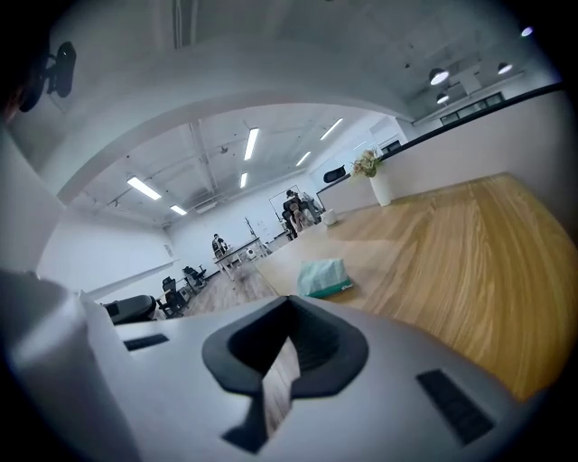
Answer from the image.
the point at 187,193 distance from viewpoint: 411.5cm
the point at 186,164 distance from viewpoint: 290.9cm
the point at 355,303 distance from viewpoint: 22.8cm
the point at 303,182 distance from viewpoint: 602.7cm
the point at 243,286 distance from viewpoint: 267.0cm
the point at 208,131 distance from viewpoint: 248.1cm
